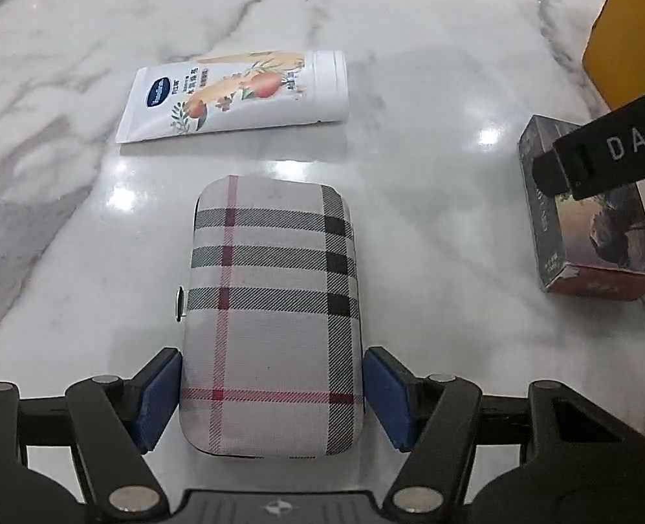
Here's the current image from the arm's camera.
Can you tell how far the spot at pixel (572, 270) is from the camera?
7.0 in
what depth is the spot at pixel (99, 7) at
10.8 in
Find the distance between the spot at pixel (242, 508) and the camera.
2.3 in
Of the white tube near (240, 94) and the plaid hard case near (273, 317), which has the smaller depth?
the plaid hard case
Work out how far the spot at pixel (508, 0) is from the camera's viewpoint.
12.3 in
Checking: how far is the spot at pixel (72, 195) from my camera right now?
7.9 in
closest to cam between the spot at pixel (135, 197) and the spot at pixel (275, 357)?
the spot at pixel (275, 357)
